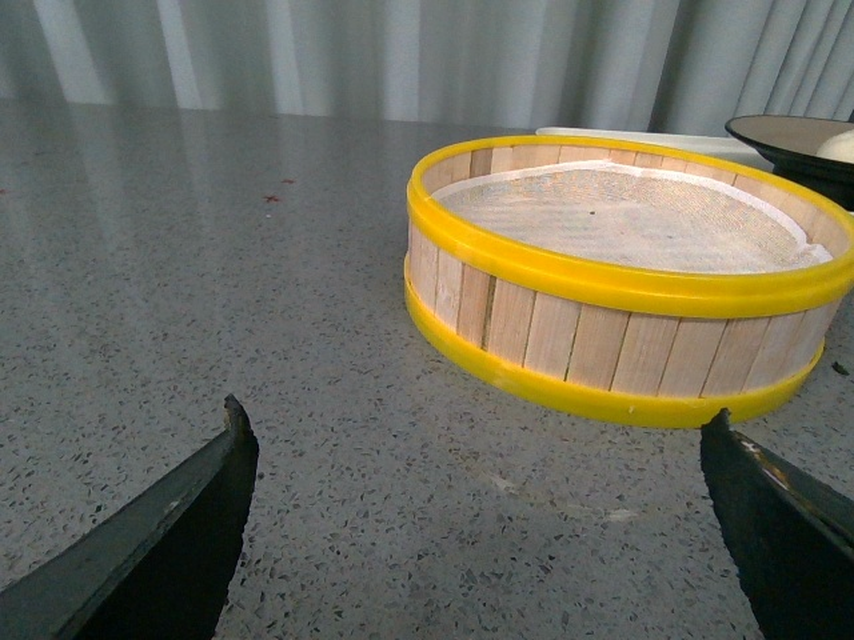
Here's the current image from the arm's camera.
### State whether the yellow-rimmed wooden steamer basket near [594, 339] appears left or right of the gripper.
right

### Distance from the jaw tips to the yellow-rimmed wooden steamer basket along the approach axis?
0.095 m

